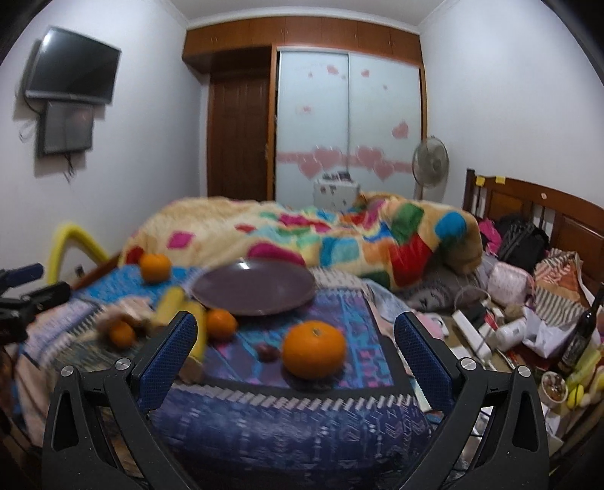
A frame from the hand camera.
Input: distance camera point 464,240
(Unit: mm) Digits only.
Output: 562
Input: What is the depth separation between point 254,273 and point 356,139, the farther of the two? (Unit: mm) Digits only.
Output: 1549
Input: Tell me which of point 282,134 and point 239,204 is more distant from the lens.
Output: point 282,134
